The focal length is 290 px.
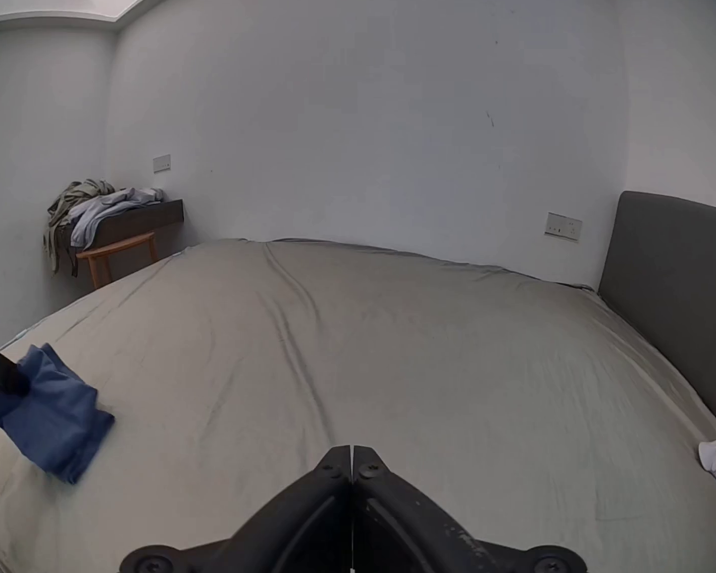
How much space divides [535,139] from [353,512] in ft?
4.453

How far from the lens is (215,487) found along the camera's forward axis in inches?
9.88

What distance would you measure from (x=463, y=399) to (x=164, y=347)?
1.962 ft

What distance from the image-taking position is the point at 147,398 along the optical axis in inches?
14.63

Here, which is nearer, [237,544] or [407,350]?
[237,544]

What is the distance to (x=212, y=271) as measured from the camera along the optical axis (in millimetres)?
965

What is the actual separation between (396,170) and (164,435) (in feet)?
3.936

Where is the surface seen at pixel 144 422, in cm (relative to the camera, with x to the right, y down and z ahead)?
(-32.9, 19.6, 32.3)

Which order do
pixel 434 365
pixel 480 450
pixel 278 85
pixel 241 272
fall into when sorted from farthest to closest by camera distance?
pixel 278 85 > pixel 241 272 > pixel 434 365 > pixel 480 450

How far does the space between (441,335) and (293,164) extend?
3.505 ft

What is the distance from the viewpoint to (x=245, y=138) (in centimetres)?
127.5

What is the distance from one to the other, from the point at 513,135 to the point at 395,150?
50.8 centimetres

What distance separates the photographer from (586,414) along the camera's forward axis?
14.74 inches

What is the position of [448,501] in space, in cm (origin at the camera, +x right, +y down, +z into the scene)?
(10.6, 24.5, 25.6)

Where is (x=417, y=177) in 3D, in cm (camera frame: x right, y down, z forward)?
(25.2, -46.9, 116.1)

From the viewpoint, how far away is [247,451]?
30.8cm

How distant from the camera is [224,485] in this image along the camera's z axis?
0.838ft

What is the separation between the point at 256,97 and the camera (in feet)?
3.895

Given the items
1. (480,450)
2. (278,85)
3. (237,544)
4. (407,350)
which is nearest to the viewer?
(237,544)

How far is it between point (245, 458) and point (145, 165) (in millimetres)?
2000

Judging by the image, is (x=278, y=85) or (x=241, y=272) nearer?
(x=241, y=272)

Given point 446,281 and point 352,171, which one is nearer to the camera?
point 446,281

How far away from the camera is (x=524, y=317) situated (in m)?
0.736
